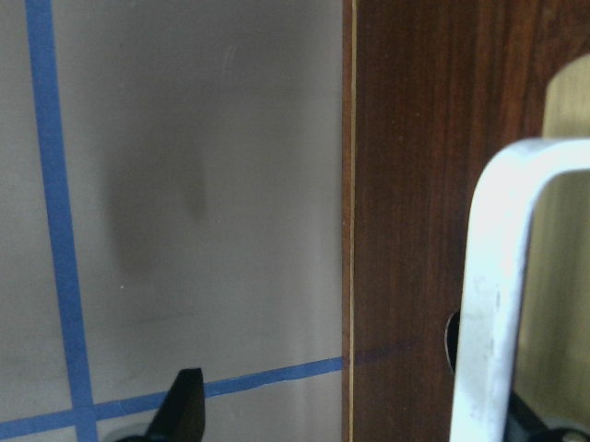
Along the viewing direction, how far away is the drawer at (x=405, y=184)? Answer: 7.9 in
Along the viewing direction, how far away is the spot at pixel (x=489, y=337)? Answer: 4.4 in
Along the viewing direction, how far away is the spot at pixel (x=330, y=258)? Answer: 10.5 in
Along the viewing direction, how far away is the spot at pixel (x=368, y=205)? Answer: 9.2 in
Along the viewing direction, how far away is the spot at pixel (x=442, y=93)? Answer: 6.7 in
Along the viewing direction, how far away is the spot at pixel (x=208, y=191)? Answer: 9.1 in
